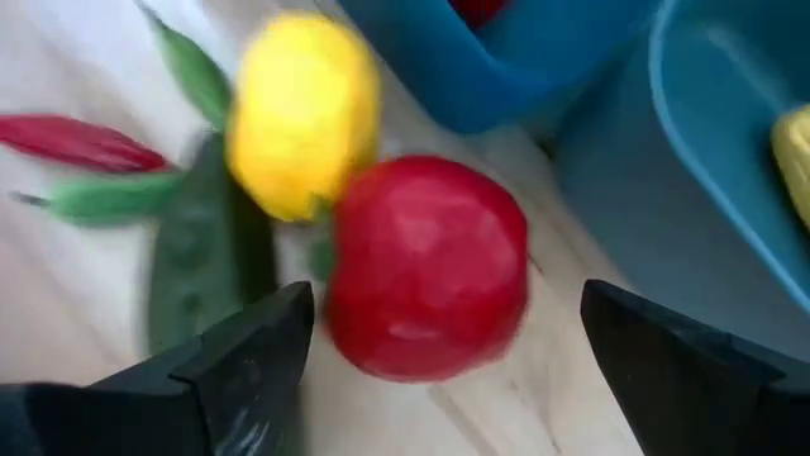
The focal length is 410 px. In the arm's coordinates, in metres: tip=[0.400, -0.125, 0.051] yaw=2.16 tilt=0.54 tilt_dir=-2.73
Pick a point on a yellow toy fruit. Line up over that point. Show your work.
Yellow toy fruit: pixel (305, 124)
Spot straight below the gripper: (451, 302)
Error right in the picture ~ -0.041 m
Error up in the picture ~ 0.050 m
Picture right, in the arm's axes = (cos(yaw), sin(yaw)) = (cos(2.16), sin(2.16)) = (-0.556, 0.831)
Picture up, in the arm's axes = (-sin(yaw), cos(yaw)) = (-0.831, -0.556)
Move = error right * picture right + error up * picture up = -0.041 * (-0.556, 0.831) + 0.050 * (-0.831, -0.556) = (-0.019, -0.062) m
Goal = tip + move = (0.400, -0.125) + (-0.019, -0.062) = (0.381, -0.187) m
Distance to move = sqrt((-0.019)**2 + (-0.062)**2) = 0.065 m
Lined up before moving (within 0.02 m)? 0.065 >= 0.02, so no
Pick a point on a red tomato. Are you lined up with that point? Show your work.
Red tomato: pixel (425, 298)
Spot straight below the gripper: (451, 302)
Error right in the picture ~ -0.007 m
Error up in the picture ~ 0.001 m
Picture right, in the arm's axes = (cos(yaw), sin(yaw)) = (cos(2.16), sin(2.16)) = (-0.556, 0.831)
Picture up, in the arm's axes = (-sin(yaw), cos(yaw)) = (-0.831, -0.556)
Move = error right * picture right + error up * picture up = -0.007 * (-0.556, 0.831) + 0.001 * (-0.831, -0.556) = (0.003, -0.006) m
Goal = tip + move = (0.400, -0.125) + (0.003, -0.006) = (0.403, -0.131) m
Distance to move = sqrt(0.003**2 + (-0.006)**2) = 0.007 m
Lined up (within 0.02 m)? 0.007 < 0.02, so yes
